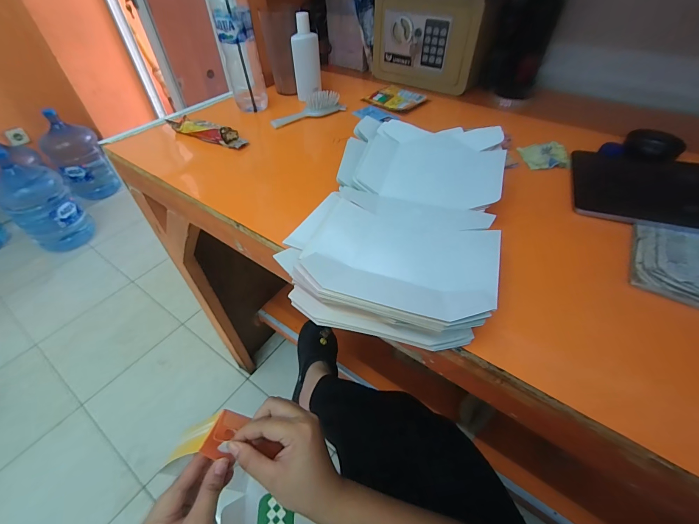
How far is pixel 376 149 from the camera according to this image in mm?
447

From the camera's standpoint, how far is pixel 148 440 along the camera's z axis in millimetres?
1005

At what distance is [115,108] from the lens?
5.746 feet

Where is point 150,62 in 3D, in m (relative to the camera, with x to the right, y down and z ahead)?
(-1.129, -1.134, 1.808)

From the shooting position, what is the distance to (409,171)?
0.43 meters

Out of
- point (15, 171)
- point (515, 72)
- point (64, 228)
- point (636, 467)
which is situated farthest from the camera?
point (64, 228)

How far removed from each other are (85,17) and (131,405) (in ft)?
5.87

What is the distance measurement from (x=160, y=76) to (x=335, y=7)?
5.425 ft

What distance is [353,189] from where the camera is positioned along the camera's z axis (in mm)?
414

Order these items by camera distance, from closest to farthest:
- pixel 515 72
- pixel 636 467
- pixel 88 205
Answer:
1. pixel 636 467
2. pixel 515 72
3. pixel 88 205

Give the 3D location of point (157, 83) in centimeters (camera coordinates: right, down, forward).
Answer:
(-113.1, -105.4, 188.0)

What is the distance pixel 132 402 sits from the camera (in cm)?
107.9

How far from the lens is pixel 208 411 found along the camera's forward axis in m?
1.06

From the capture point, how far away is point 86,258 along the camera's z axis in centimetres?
152.2

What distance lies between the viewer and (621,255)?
355mm

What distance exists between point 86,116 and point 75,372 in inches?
52.65

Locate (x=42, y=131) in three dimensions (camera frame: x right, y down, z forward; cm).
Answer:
(-154.9, -65.9, 161.1)

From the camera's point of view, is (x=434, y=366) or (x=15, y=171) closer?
(x=434, y=366)

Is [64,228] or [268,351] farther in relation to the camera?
[64,228]

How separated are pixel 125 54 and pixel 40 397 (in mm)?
1689

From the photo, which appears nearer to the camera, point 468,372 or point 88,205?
point 468,372

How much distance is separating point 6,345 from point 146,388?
2.246ft

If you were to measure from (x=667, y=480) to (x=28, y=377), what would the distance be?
1.66 m
